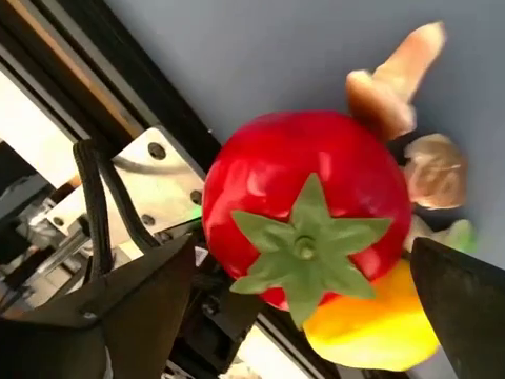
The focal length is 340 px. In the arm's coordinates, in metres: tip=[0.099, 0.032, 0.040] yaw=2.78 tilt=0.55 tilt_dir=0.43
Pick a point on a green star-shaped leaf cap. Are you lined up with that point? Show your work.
Green star-shaped leaf cap: pixel (305, 250)
Going straight down, the gripper lands at: (338, 153)
Offset right in the image ≈ 0.005 m, ignoring height (the point only appears left of the landing spot because of the viewpoint)
Offset up in the image ≈ 0.012 m, ignoring height (the point only appears below the landing spot because of the viewpoint)
Image right, in the arm's axes = (cos(yaw), sin(yaw)) = (cos(2.78), sin(2.78)) = (-0.935, 0.354)
Image up, in the arm's axes = (-sin(yaw), cos(yaw)) = (-0.354, -0.935)
Move = offset right × image right + offset up × image up = 0.005 × (-0.935, 0.354) + 0.012 × (-0.354, -0.935) = (-0.009, -0.009) m
Goal = tip + move = (0.099, 0.032) + (-0.009, -0.009) = (0.090, 0.023) m
Distance to move = √((-0.009)² + (-0.009)²) = 0.013 m
Lined up (within 0.02 m)? 0.013 < 0.02, so yes
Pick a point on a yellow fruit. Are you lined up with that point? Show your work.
Yellow fruit: pixel (375, 314)
Going straight down, the gripper lands at: (338, 153)
Offset right in the image ≈ 0.032 m
Offset up in the image ≈ -0.040 m
Image right, in the arm's axes = (cos(yaw), sin(yaw)) = (cos(2.78), sin(2.78)) = (-0.935, 0.354)
Image up, in the arm's axes = (-sin(yaw), cos(yaw)) = (-0.354, -0.935)
Move = offset right × image right + offset up × image up = 0.032 × (-0.935, 0.354) + (-0.040) × (-0.354, -0.935) = (-0.016, 0.049) m
Goal = tip + move = (0.099, 0.032) + (-0.016, 0.049) = (0.083, 0.081) m
Distance to move = √((-0.016)² + 0.049²) = 0.052 m
Lined up (within 0.02 m)? 0.052 ≥ 0.02, so no
